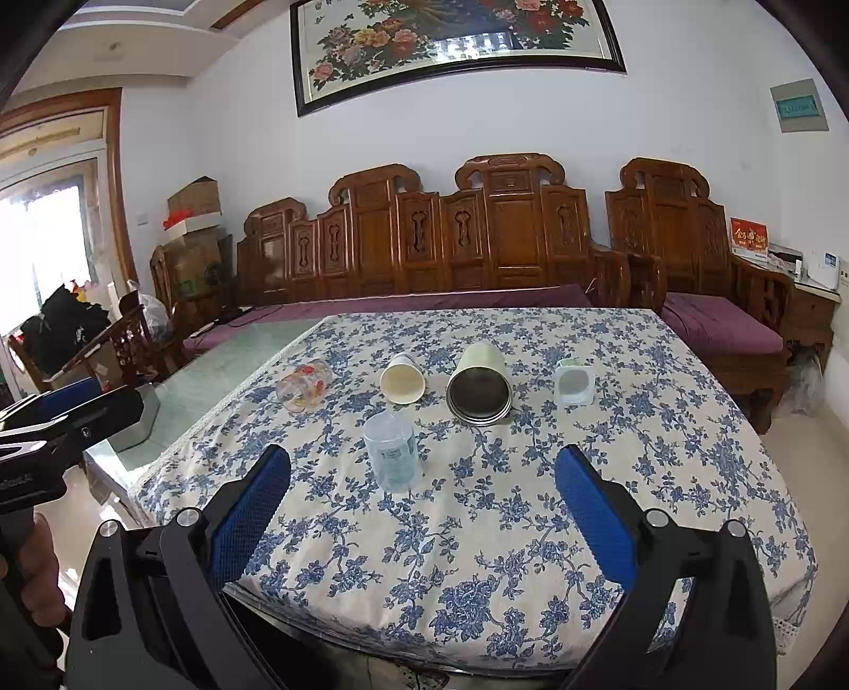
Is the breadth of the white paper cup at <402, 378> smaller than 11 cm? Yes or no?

yes

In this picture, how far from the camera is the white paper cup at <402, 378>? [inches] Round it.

The white paper cup at <402, 378> sits about 21 in away.

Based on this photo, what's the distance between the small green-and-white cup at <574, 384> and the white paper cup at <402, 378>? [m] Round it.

That's roughly 0.27 m.

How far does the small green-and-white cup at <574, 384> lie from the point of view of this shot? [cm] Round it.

That's 45 cm.

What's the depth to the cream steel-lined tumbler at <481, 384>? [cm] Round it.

Roughly 45 cm from the viewpoint.

